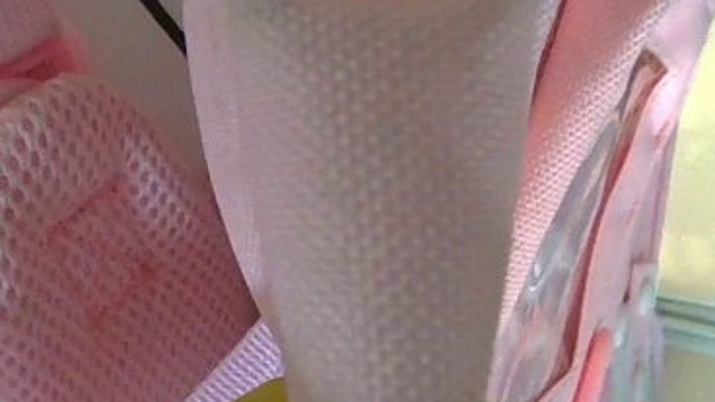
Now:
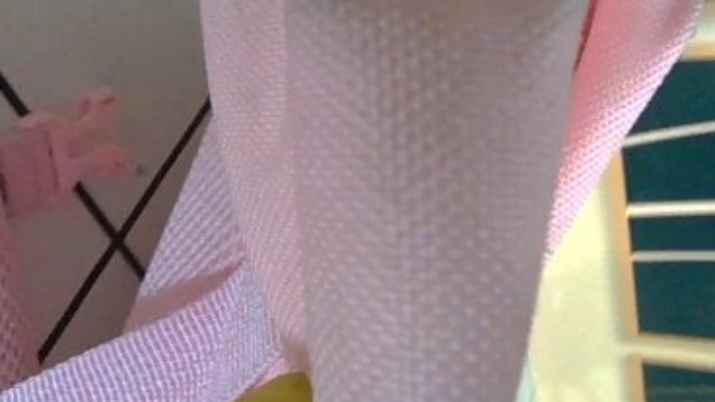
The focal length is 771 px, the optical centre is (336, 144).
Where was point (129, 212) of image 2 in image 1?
hidden
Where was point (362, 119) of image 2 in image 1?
moved
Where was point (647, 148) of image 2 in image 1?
out of view
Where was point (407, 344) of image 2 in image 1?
moved
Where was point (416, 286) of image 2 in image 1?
moved
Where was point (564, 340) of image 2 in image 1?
[694, 193]
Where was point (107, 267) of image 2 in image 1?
hidden
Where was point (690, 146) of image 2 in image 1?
out of view
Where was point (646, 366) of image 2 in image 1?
out of view
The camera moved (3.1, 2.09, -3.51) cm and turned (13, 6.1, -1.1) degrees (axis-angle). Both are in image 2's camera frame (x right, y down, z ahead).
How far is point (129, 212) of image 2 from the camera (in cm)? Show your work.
Match in image 1: hidden, so can't triangulate
Estimated depth ≈ 25.6 cm
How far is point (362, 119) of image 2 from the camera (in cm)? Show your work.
Match in image 1: it moved, so can't triangulate
Estimated depth ≈ 5.5 cm
